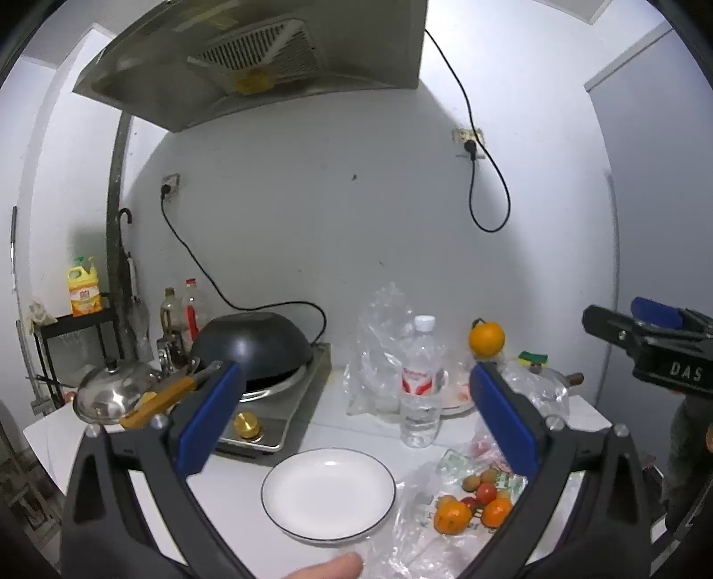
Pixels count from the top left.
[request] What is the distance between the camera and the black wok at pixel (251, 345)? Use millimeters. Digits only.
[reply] 513
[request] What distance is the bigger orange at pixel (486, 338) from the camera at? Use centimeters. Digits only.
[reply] 59.7
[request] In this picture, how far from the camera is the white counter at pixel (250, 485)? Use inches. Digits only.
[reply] 12.0
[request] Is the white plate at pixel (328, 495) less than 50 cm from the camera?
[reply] Yes
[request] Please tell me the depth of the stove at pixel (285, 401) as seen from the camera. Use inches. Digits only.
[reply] 17.2
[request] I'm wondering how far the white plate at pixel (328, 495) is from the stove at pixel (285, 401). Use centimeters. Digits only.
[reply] 18.8
